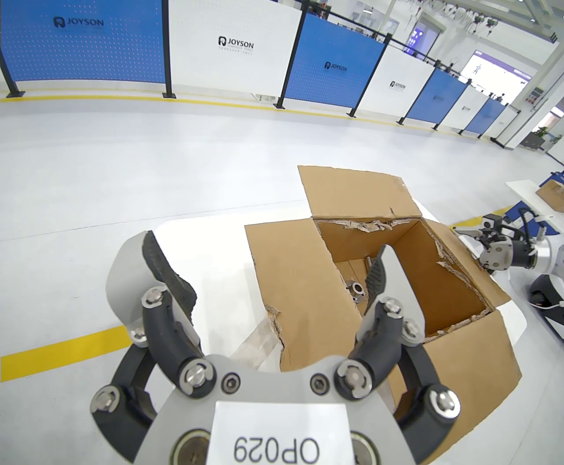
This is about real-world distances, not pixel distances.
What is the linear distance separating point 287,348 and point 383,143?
3.528 meters

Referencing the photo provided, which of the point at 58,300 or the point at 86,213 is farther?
the point at 86,213

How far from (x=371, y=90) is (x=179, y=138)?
10.153ft

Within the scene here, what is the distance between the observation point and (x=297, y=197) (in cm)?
173.3

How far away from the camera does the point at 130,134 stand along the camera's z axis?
1.716m

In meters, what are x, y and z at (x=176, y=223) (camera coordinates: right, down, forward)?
(-0.224, -0.033, 0.484)

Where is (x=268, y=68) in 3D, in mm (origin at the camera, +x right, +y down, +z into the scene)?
(-64, -2076, 2513)

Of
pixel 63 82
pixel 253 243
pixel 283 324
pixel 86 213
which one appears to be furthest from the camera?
pixel 63 82

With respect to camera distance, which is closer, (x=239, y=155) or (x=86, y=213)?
(x=86, y=213)

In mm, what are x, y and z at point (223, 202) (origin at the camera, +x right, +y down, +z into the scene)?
(-356, -250, 1498)

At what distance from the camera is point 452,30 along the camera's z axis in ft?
10.396

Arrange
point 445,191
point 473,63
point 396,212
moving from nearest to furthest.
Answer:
point 396,212 → point 445,191 → point 473,63

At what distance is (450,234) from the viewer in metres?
0.469

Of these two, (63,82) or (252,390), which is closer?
(252,390)

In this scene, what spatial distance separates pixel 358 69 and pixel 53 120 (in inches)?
142.20

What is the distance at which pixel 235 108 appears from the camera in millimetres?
2532

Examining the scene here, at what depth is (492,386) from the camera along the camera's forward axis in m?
0.263

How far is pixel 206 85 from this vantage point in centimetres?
241.8

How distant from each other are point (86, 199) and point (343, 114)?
11.915ft

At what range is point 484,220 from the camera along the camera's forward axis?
1.429ft

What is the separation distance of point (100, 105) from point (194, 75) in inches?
40.92

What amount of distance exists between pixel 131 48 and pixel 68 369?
2665 mm

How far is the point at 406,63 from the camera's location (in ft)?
9.943
